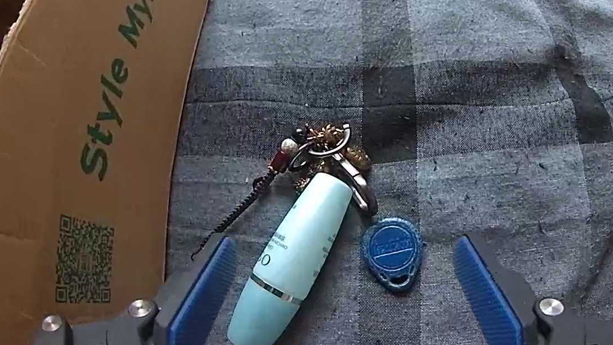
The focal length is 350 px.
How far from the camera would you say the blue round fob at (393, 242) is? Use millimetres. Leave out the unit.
151
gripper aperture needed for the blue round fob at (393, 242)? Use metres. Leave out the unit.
0.027
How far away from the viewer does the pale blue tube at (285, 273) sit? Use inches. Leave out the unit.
5.3
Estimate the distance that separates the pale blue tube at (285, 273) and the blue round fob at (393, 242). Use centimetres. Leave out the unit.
5.0
